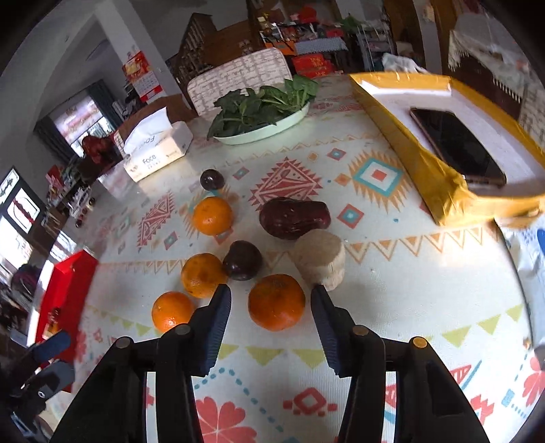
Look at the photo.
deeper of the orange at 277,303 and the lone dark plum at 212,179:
The lone dark plum
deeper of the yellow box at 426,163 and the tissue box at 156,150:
The tissue box
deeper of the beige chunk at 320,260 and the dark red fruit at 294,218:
The dark red fruit
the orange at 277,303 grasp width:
3.3 cm
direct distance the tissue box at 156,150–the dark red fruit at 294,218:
33.2 cm
